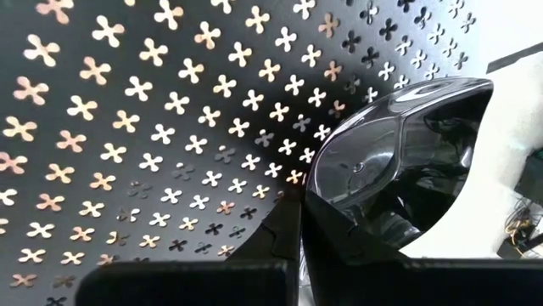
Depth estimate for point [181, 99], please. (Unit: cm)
14.9 cm
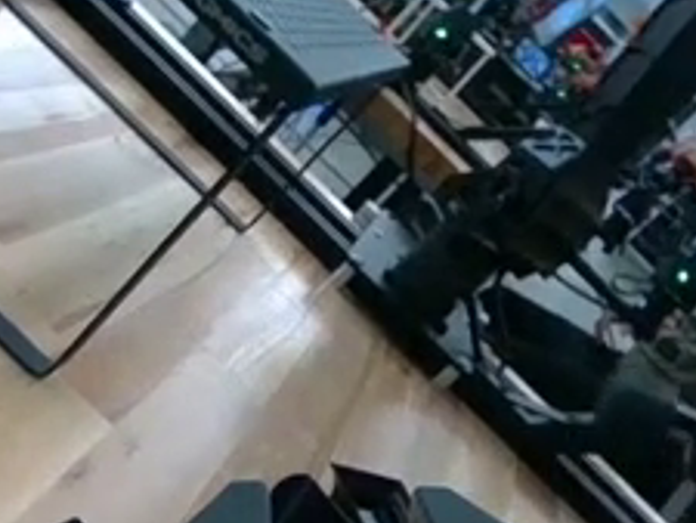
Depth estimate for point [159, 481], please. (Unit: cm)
40.1 cm
